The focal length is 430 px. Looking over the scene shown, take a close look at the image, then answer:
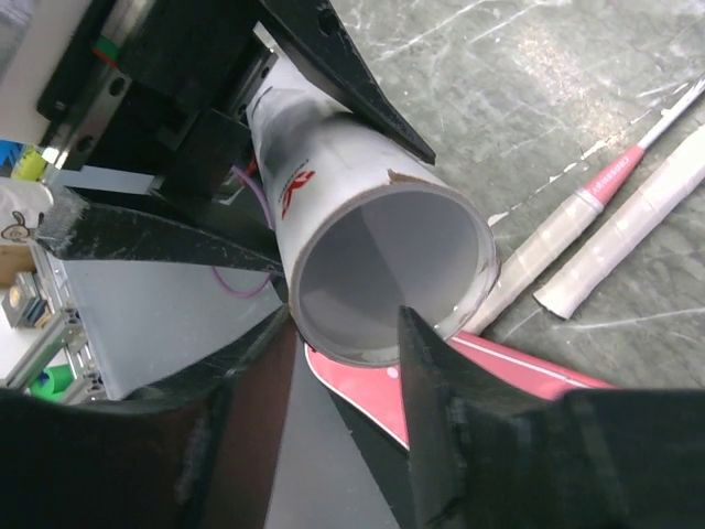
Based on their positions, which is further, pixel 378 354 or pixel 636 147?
pixel 636 147

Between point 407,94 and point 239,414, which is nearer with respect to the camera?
point 239,414

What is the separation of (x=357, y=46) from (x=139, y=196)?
0.350 meters

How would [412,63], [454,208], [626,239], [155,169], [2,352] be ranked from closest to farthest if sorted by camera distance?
[454,208], [155,169], [626,239], [412,63], [2,352]

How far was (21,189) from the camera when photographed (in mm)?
713

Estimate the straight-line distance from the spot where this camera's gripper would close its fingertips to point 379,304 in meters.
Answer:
0.013

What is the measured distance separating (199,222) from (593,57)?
0.320 meters

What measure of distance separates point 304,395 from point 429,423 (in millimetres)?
410

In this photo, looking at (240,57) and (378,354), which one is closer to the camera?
(378,354)

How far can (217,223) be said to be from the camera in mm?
175

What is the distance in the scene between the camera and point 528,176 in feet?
1.152

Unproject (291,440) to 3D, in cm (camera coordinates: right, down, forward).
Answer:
(-7.7, 19.6, 47.4)

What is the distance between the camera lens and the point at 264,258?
18.2cm

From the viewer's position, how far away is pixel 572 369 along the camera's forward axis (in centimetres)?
31.1

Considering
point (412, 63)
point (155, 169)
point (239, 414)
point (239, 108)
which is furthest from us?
point (412, 63)

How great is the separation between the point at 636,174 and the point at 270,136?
0.265 metres

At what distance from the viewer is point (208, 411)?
6.7cm

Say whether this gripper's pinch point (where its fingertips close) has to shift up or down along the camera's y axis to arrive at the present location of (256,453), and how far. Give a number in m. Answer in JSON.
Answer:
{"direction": "down", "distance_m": 0.024}

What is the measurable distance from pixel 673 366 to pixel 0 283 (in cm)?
258.2

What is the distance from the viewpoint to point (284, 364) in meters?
0.127

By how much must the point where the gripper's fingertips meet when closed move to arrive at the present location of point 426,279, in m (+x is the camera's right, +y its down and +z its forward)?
(0.029, -0.012, 0.005)

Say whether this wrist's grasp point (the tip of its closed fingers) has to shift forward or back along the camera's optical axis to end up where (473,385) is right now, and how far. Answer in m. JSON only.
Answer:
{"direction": "back", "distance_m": 0.069}

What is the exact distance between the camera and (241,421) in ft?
0.276

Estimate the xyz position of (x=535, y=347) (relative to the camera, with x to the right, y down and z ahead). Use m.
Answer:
(0.141, 0.069, 0.348)

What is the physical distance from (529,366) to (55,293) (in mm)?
783

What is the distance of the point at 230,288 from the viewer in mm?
520

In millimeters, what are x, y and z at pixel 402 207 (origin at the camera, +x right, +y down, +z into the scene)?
(15, -20, 157)
